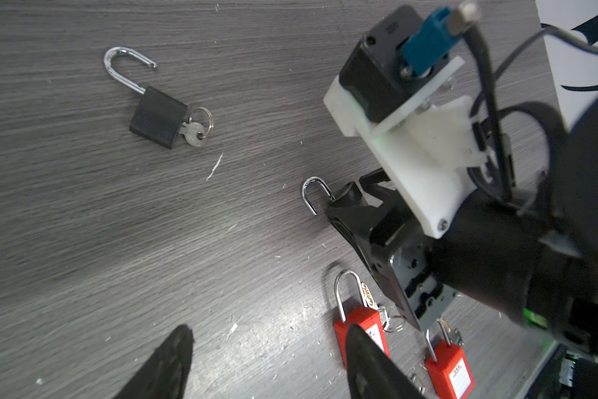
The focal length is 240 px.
The small black padlock at column 161, row 111 is the destination. Which way should the red padlock at column 447, row 366 be pushed: left or right?
Answer: left
Considering only up and down in the image, which one takes the gripper away from the small black padlock at column 161, row 111?
Answer: down
Seen from the camera, does the small black padlock at column 161, row 111 have to move closer or farther to get over to the red padlock at column 447, row 366?
Answer: farther
Assuming the small black padlock at column 161, row 111 stays put, should the red padlock at column 447, row 366 be carried down or up in the picture to reach it?
Answer: up
